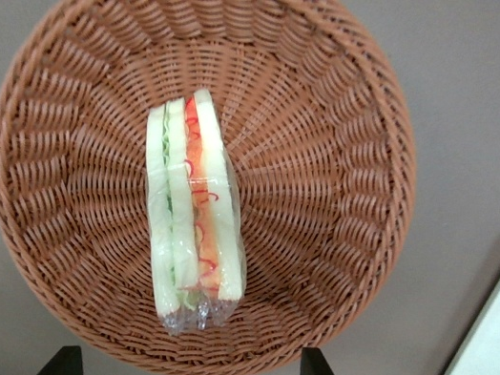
> Is the sandwich at column 195, row 205 beyond where the jaws end up after a 4.3 centimeters advance along their pointing direction?
Yes
> Is the basket at column 324, row 172 beyond where the jaws end up after a 6 centimeters advance along their pointing direction?
Yes
> Am I to the right of the basket at column 324, row 172, meaning I should slide left?
No
